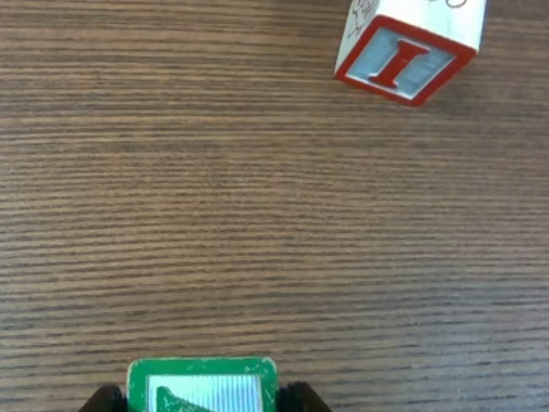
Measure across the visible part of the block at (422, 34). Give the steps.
Physical span: about 3.8 cm
Edges: (348, 22), (480, 44)
Span in the image = sqrt((480 - 348)^2 + (44 - 22)^2) = 134 px
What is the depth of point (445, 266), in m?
0.141
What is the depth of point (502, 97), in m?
0.160
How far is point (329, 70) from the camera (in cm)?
15.3
